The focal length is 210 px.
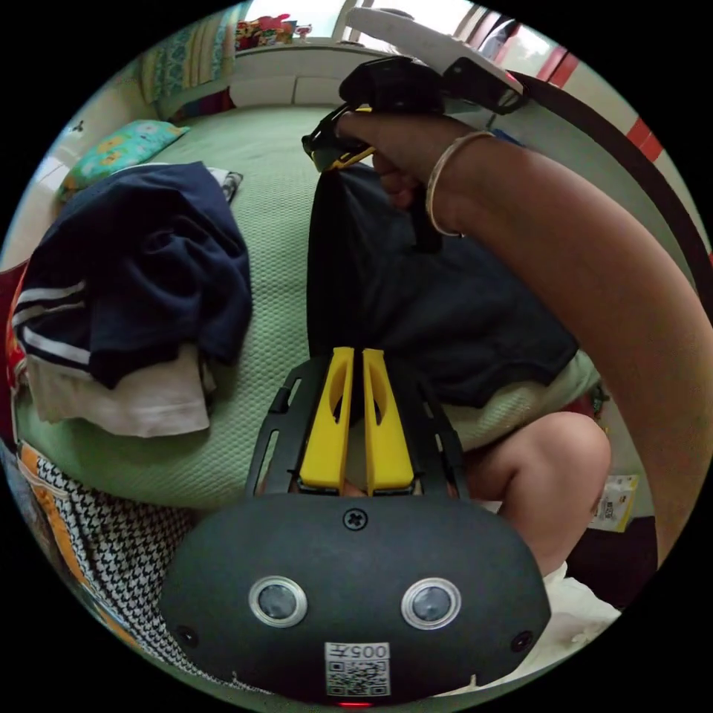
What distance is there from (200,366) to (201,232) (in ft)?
0.448

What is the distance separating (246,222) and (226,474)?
12.39 inches

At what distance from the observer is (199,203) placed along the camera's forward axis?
156 millimetres

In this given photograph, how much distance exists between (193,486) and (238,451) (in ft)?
0.261

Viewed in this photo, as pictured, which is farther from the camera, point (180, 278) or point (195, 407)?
point (195, 407)

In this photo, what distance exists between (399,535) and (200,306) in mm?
205

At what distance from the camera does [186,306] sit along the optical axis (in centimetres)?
13.6

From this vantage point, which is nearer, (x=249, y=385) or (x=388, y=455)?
(x=388, y=455)

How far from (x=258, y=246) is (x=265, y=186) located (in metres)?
0.153

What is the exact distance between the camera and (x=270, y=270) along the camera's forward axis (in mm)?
220

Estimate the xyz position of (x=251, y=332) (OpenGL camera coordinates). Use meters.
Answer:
(-0.113, 0.031, -0.204)

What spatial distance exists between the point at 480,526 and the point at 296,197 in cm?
39.1

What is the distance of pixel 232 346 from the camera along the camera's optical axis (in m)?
0.177

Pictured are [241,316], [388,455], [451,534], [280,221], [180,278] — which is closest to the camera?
[451,534]

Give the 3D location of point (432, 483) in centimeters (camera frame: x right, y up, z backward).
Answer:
(2.5, -4.1, -6.1)

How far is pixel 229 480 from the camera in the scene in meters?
0.171

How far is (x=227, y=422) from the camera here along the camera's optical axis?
0.183 m

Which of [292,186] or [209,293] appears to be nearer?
[209,293]

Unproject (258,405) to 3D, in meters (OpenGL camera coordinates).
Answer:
(-0.099, -0.044, -0.193)

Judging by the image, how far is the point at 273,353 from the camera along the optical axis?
8.03 inches

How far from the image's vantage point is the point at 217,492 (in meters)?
0.170

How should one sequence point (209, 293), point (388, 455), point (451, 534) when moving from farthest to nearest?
point (209, 293) > point (388, 455) > point (451, 534)

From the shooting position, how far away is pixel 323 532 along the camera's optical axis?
4.3 centimetres
